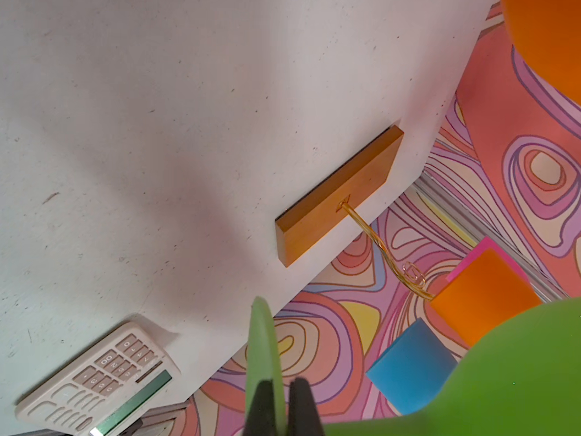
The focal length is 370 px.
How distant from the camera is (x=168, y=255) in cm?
33.0

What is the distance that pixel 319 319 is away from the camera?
0.86m

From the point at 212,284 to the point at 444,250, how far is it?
2.091ft

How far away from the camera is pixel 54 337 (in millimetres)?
294

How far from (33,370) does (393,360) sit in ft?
1.07

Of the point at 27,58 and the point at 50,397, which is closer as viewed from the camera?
the point at 27,58

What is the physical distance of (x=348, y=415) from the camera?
31.09 inches

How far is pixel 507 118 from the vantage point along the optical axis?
0.62 m

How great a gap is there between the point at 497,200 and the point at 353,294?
356mm

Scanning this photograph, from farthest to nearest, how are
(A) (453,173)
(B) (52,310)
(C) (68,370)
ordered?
(A) (453,173) > (C) (68,370) > (B) (52,310)

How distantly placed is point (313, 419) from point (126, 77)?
172mm

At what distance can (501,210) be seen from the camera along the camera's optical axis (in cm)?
79.7

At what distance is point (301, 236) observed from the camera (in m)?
0.49

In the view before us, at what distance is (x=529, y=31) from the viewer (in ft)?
0.86

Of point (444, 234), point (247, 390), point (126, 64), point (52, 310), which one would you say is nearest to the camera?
point (247, 390)

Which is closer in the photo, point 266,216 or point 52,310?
point 52,310

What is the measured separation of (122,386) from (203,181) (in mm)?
252

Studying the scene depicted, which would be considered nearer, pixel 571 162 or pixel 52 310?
pixel 52 310

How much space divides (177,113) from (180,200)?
0.266 feet

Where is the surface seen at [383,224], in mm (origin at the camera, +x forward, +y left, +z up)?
(929, -229, -12)

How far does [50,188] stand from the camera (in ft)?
0.64

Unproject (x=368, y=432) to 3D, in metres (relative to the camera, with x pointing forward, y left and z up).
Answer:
(0.113, -0.022, -0.058)

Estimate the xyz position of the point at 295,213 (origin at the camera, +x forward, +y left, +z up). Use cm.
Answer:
(45.0, -0.6, 0.7)
